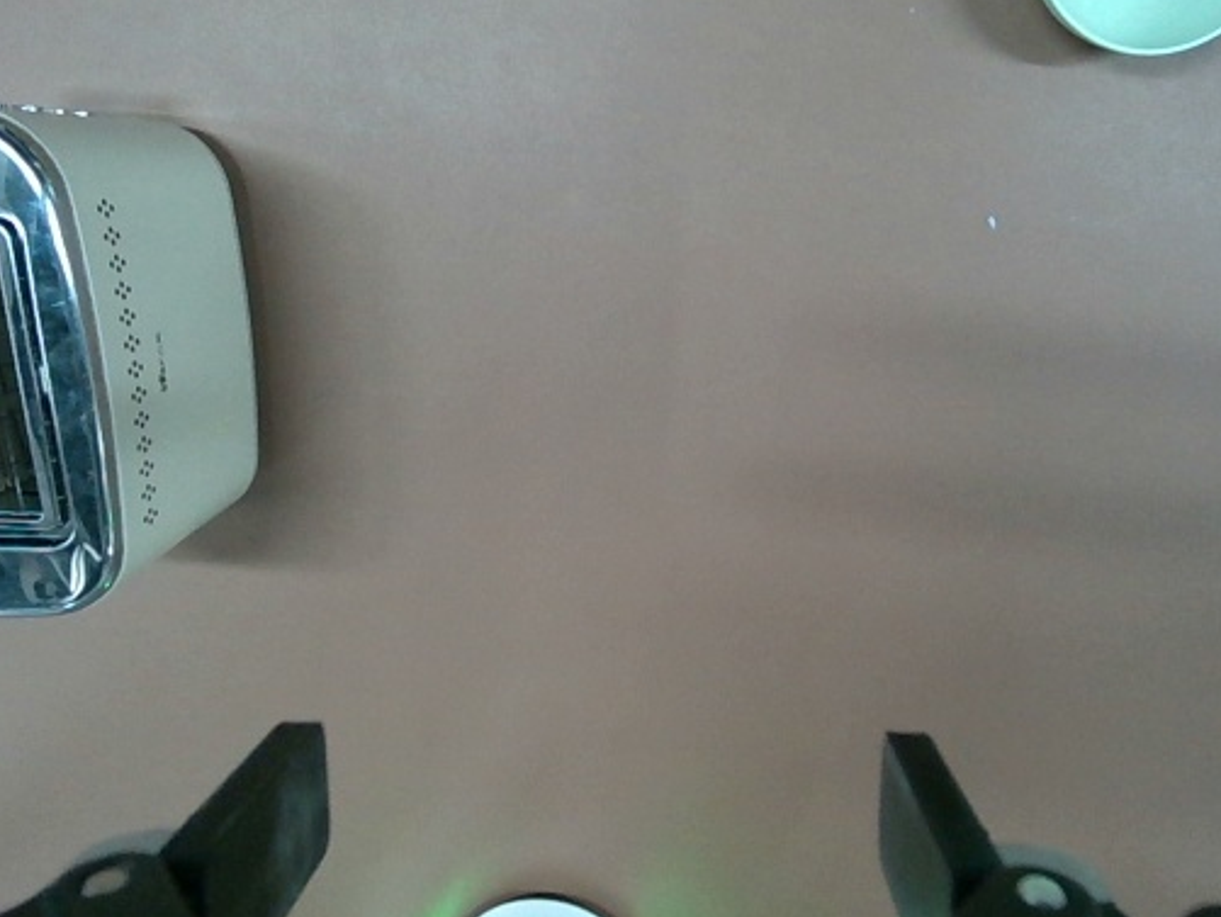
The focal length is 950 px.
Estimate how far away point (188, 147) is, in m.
0.546
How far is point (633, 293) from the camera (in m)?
0.594
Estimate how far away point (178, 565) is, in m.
0.656
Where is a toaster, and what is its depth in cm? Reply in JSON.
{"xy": [166, 344], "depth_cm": 49.8}
